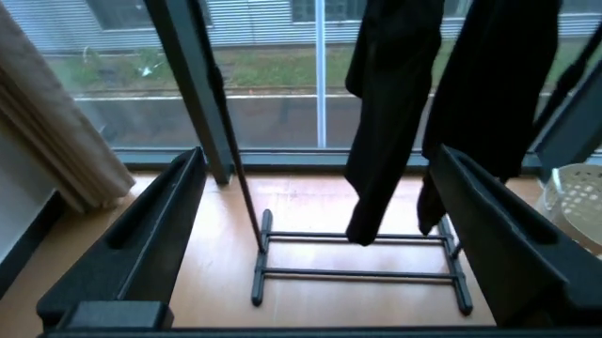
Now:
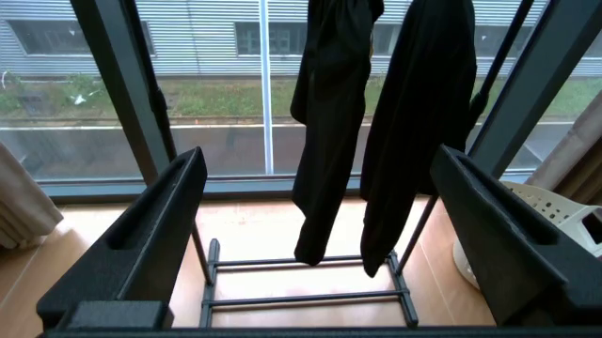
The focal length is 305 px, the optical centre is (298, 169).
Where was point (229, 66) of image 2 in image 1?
[284, 34]
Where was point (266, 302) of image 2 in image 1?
[316, 273]
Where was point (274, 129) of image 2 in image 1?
[327, 99]
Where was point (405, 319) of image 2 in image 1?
[459, 304]
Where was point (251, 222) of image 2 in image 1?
[303, 194]
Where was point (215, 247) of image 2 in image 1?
[268, 217]
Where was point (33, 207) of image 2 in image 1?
[111, 171]
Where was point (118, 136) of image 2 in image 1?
[180, 108]
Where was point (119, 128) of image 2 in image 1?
[181, 99]
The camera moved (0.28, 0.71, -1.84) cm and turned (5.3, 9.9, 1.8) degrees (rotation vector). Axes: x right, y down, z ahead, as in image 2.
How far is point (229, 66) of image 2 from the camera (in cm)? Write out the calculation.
Same point in image 1: (284, 34)
Lens distortion: small
Without the rotation = (284, 34) rotated by (-5.3, -9.9, -1.8) degrees = (228, 65)
Shift in x = 228 - 229 = -1 px, too small to triangulate
Depth ~ 109.4 cm
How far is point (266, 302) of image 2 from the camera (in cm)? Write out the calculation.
Same point in image 1: (316, 273)
Lens distortion: small
Without the rotation = (316, 273) rotated by (-5.3, -9.9, -1.8) degrees = (267, 306)
Shift in y = 306 - 302 = 4 px, too small to triangulate
Depth ~ 113.7 cm
